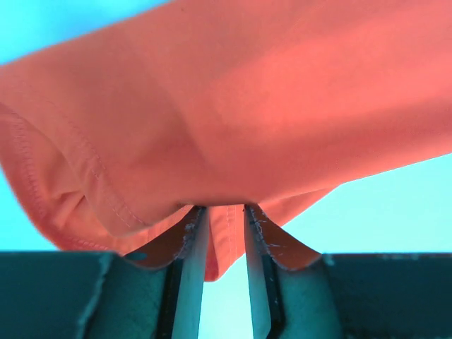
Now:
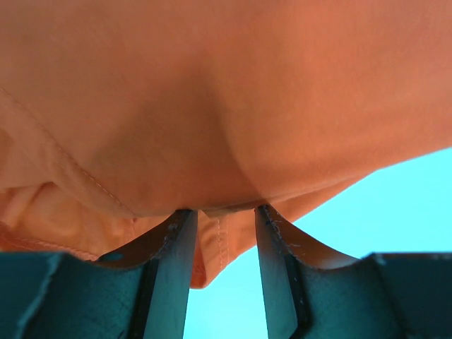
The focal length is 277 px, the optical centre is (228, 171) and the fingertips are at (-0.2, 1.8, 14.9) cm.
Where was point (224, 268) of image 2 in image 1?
[234, 261]
